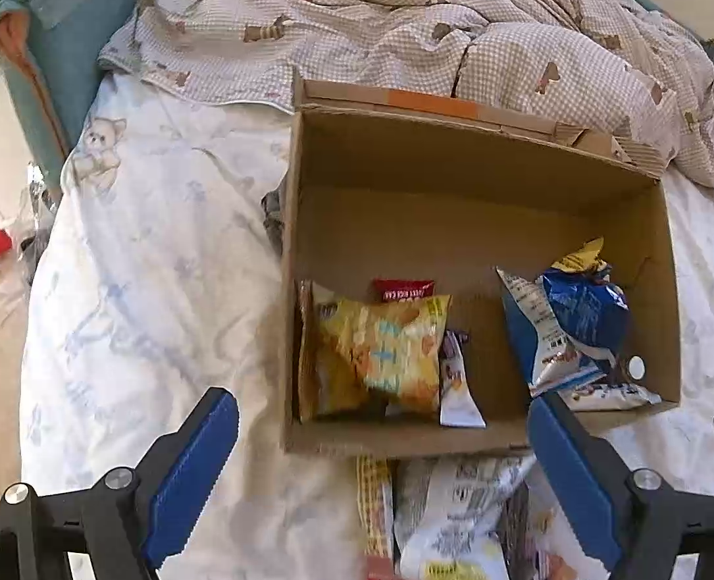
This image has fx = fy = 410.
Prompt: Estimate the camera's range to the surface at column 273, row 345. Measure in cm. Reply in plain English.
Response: The depth of the surface at column 273, row 345 is 29.4cm.

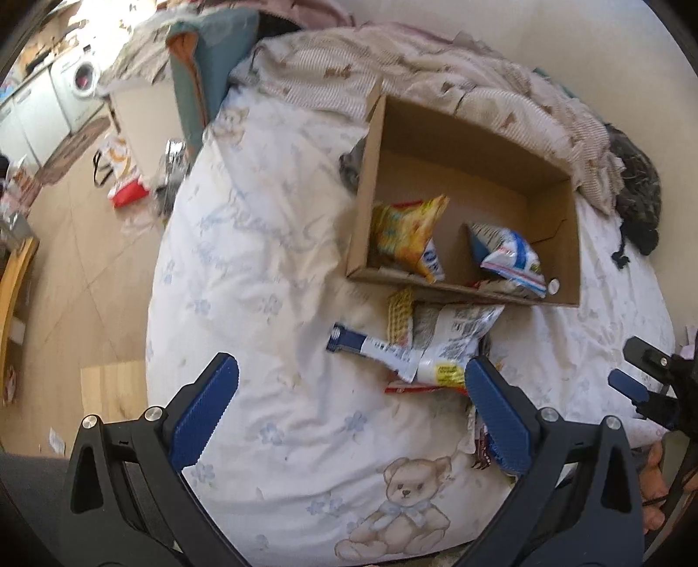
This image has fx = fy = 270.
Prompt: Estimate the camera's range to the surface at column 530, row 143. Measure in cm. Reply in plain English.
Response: The depth of the surface at column 530, row 143 is 40.1cm.

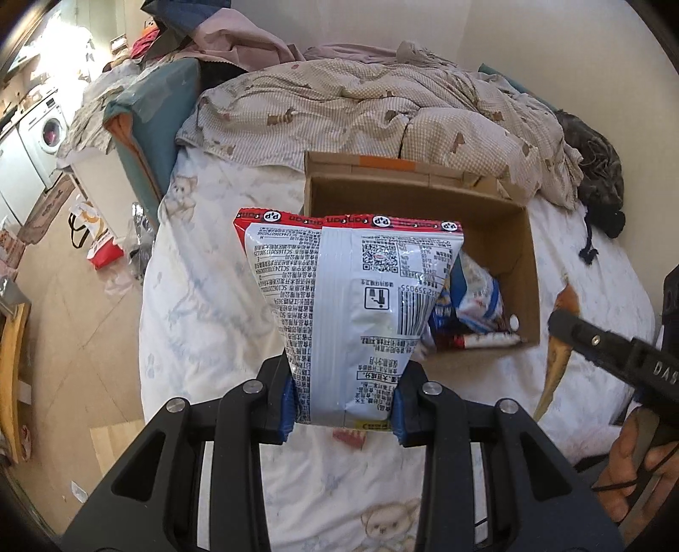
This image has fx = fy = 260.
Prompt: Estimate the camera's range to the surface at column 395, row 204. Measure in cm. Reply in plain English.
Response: The depth of the surface at column 395, row 204 is 29.6cm.

